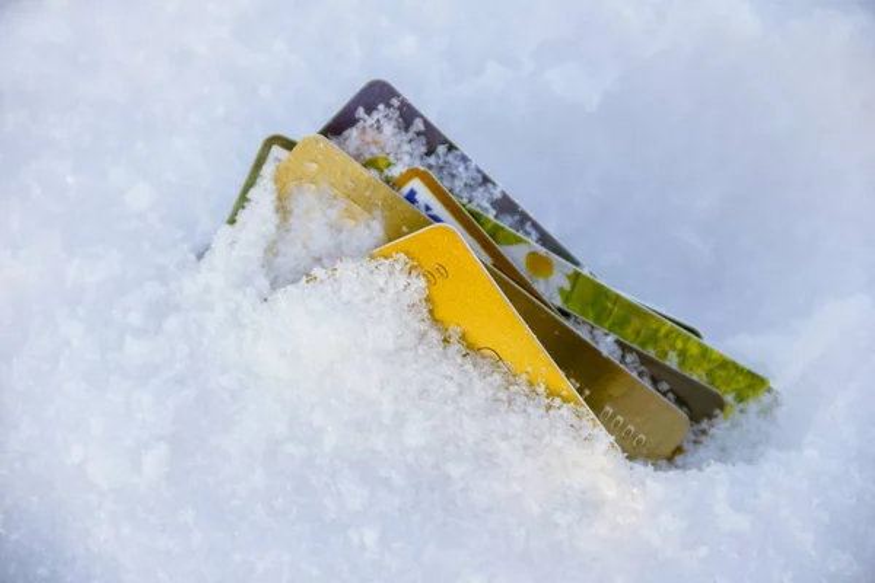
(1) How much length does the credit card at (471, 171) have?
Solution: 3.2 inches
(2) Estimate how far the yellow credit card at (480, 306) lies from the credit card at (471, 171) in the physical scene.
Solution: 1.5 inches
